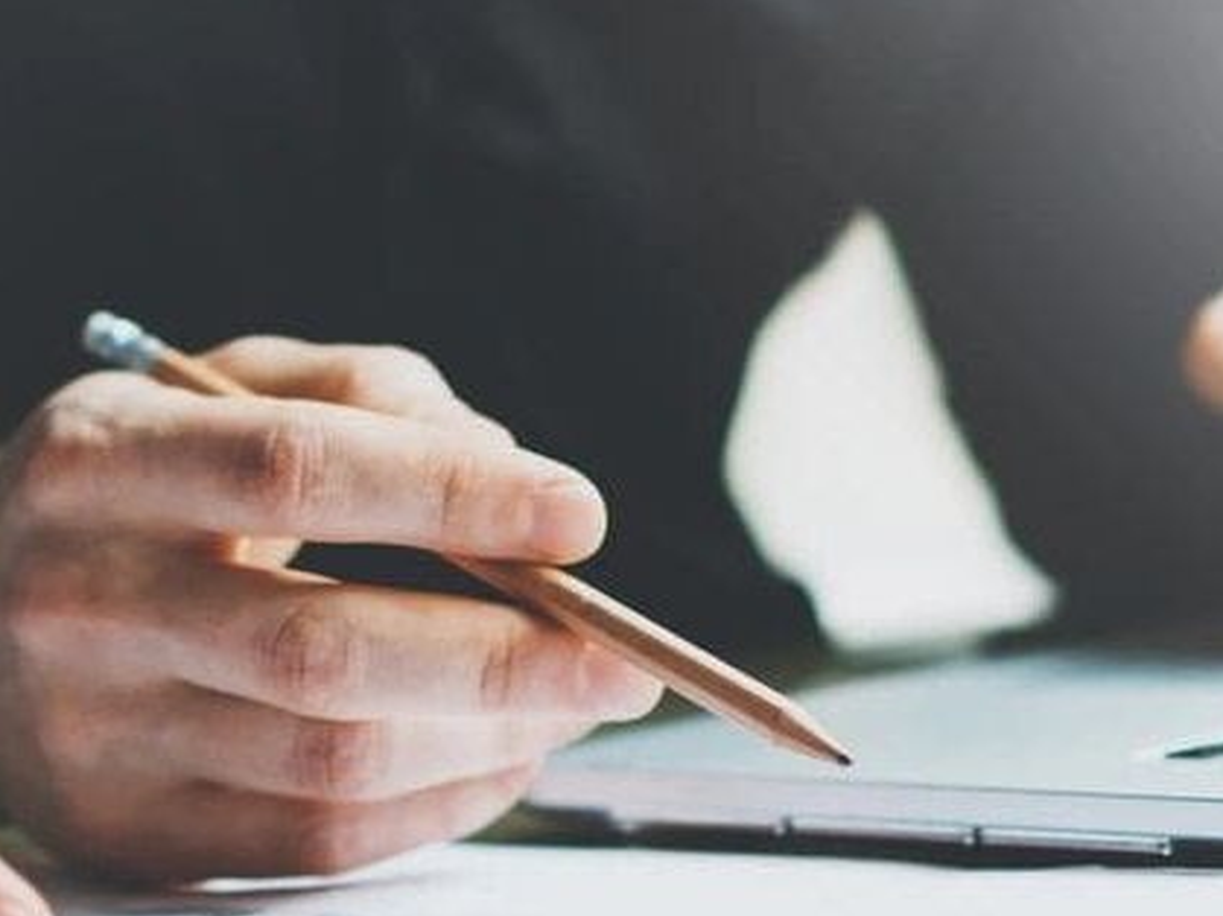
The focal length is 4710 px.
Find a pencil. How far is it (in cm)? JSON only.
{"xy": [538, 584], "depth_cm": 69.4}
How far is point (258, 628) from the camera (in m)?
0.724
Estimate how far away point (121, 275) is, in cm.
82.0
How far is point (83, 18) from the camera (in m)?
0.830
